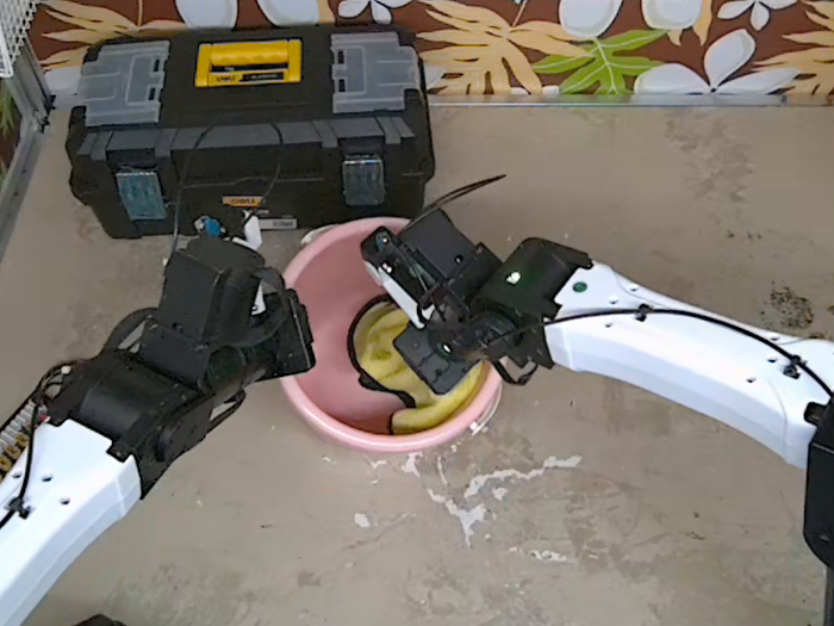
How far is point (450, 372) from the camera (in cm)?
76.8
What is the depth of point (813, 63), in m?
1.230
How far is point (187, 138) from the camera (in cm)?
95.6
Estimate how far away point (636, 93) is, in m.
1.270
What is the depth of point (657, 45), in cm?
120.3
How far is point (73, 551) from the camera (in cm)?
50.3
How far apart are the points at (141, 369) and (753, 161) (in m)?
0.891
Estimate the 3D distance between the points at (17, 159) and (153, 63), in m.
0.346
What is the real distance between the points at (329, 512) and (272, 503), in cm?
6.0
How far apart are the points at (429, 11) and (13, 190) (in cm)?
61.9
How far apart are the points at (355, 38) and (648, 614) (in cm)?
69.4
